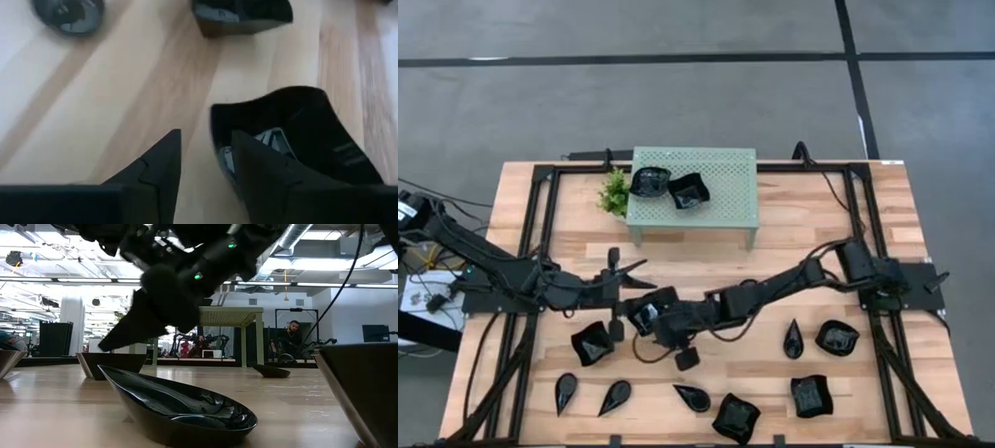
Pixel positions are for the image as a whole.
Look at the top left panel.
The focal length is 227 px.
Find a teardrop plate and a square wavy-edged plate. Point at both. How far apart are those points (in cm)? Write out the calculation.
Teardrop plate: at (67, 1), depth ≈ 17.0 cm
Square wavy-edged plate: at (304, 137), depth ≈ 14.4 cm
Difference across the image ≈ 19.2 cm
Depth difference = 17.0 - 14.4 = 2.6 cm
Total distance = √(difference across the image² + depth difference²) = √(19.2² + 2.6²) = 19.4 cm
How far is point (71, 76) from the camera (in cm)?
15.8
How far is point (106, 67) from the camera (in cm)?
16.7
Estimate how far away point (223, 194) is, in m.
0.138
